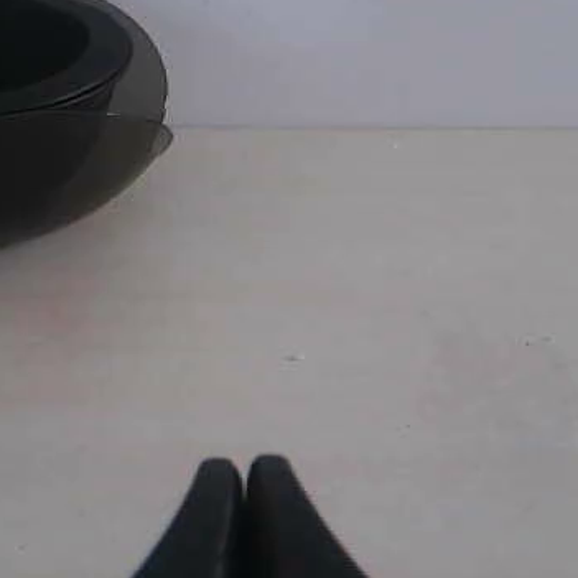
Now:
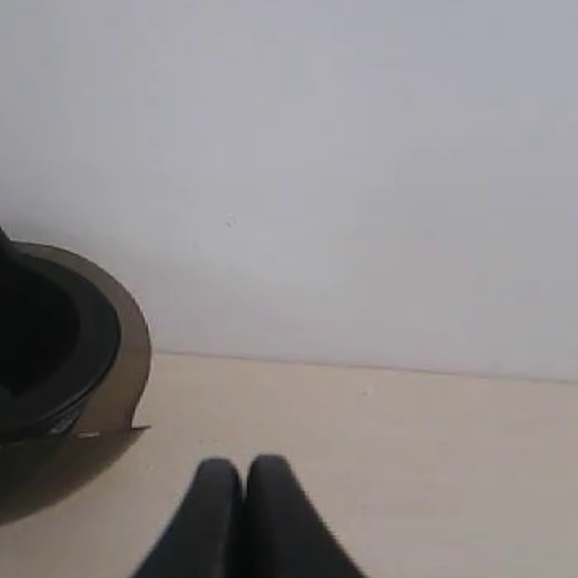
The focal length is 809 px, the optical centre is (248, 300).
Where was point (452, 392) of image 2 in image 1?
[480, 143]
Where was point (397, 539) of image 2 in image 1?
[432, 247]
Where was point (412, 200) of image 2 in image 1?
out of view
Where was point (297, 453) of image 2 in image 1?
[324, 192]
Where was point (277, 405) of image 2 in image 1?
[301, 160]
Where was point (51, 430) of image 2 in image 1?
[69, 114]
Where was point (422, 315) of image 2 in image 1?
[446, 60]
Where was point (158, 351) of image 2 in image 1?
[176, 127]
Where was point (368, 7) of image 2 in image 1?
out of view
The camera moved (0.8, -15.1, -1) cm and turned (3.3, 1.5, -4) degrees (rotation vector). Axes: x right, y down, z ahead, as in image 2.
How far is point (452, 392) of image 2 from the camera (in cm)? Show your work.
Match in image 1: (480, 143)
Lens distortion: small
With the camera's turn undone = (480, 143) rotated by (-3.3, -1.5, 4) degrees = (464, 207)
Shift in y = 207 - 392 = -185 px
Pixels from centre = 207 - 300 = -93 px
Depth = (focal length * move down - pixels from centre * move ahead) / shift = (809 * (-15.1) - (-93) * (-1)) / (-185) = (-12215.9 - 93) / (-185) = -12308.9 / (-185) = 66.5 cm
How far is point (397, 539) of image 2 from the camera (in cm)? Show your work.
Match in image 1: (432, 247)
Lens distortion: small
With the camera's turn undone = (432, 247) rotated by (-3.3, -1.5, 4) degrees = (411, 306)
Shift in y = 306 - 539 = -233 px
Pixels from centre = 306 - 300 = 6 px
Depth = (focal length * move down - pixels from centre * move ahead) / shift = (809 * (-15.1) - 6 * (-1)) / (-233) = (-12215.9 - (-6)) / (-233) = -12209.9 / (-233) = 52.4 cm
